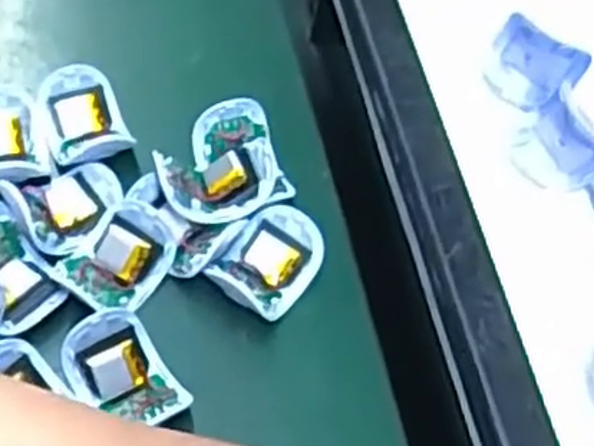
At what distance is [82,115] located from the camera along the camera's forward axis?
1.140 ft

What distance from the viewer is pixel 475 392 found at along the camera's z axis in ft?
0.78

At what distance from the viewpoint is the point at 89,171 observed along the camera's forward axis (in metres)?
0.33

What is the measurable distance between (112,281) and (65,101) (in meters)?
0.08

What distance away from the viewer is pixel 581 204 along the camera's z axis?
367 millimetres

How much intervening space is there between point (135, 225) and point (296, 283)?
6.0cm

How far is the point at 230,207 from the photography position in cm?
32.7

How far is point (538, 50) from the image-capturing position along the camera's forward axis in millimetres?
383

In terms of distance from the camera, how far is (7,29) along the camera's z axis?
37.1cm

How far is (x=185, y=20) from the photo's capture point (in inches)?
16.91

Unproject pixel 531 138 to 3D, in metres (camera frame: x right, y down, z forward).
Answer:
(0.091, -0.033, 0.377)

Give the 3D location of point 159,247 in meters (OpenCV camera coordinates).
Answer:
(-0.048, 0.008, 0.316)

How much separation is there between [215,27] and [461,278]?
21.5 cm

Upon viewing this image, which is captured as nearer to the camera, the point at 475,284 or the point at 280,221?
the point at 475,284

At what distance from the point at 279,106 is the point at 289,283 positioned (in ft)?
0.31

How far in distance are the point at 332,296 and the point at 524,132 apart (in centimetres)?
10.9

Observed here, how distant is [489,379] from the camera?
0.24 meters

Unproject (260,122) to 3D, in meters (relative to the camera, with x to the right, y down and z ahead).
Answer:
(-0.014, -0.038, 0.351)

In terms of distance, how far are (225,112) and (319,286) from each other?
2.91 inches

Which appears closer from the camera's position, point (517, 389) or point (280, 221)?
point (517, 389)
